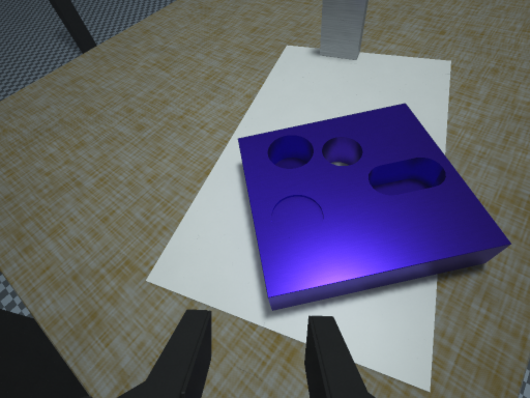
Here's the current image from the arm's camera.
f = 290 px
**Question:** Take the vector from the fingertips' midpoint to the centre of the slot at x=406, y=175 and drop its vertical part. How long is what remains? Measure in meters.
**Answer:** 0.221 m

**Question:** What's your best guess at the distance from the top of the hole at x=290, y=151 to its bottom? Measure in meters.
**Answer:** 0.041 m

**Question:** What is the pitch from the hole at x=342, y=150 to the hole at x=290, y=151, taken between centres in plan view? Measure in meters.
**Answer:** 0.059 m

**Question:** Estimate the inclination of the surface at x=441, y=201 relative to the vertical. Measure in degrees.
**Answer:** 90°

